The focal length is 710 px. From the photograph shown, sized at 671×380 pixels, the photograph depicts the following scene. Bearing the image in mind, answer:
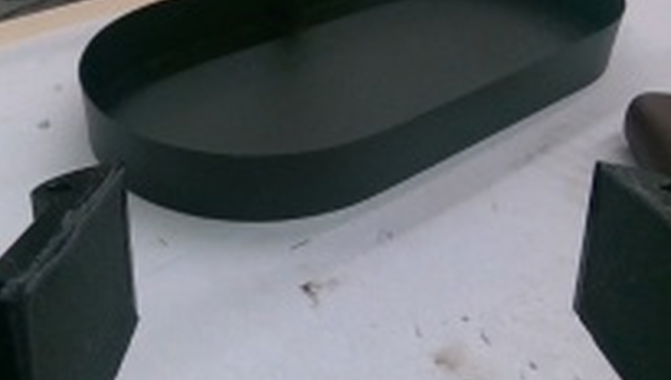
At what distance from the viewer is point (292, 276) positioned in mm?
243

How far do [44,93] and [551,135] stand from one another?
0.24 meters

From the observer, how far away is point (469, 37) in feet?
1.32

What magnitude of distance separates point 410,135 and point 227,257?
8.5 centimetres

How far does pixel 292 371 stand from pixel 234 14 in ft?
0.75

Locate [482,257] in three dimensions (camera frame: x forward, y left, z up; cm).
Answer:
(25.6, -5.2, -2.4)

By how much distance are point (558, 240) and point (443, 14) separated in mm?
203

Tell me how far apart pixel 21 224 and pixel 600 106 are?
26.3cm

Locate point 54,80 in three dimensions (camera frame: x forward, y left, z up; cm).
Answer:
(34.7, 14.0, 5.5)

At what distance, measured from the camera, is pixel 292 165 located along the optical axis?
252mm

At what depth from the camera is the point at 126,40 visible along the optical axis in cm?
33.7

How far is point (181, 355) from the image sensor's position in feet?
0.70

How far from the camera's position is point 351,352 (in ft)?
0.71

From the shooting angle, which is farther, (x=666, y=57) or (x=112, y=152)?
(x=666, y=57)

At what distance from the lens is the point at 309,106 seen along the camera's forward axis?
0.33 metres

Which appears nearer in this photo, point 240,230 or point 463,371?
point 463,371

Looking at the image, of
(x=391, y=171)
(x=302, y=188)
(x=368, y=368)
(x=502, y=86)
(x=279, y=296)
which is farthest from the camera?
(x=502, y=86)

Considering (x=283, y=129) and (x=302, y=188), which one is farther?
(x=283, y=129)

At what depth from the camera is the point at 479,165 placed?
302 millimetres

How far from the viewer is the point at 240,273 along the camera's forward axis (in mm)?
243

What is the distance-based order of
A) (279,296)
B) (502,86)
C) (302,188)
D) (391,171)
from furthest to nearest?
(502,86) > (391,171) > (302,188) > (279,296)

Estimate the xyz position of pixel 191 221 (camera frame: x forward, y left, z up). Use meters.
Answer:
(0.264, 0.054, -0.012)

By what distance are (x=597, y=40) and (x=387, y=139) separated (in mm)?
138
